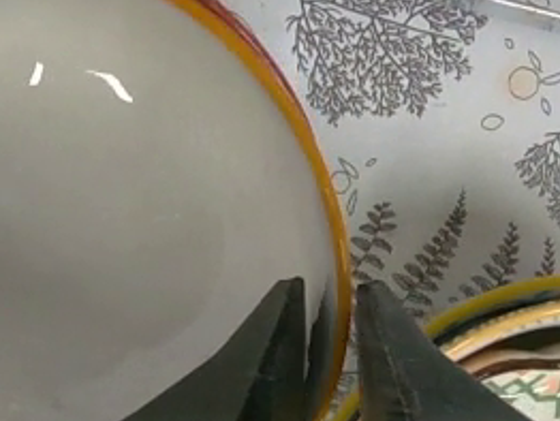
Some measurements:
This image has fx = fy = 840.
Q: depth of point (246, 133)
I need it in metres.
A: 0.145 m
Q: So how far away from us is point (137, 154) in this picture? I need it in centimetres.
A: 15.6 cm
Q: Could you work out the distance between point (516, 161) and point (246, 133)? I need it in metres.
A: 0.109 m
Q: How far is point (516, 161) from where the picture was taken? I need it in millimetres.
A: 228 mm
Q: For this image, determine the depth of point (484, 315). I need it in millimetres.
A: 171 mm
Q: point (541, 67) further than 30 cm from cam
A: Nope
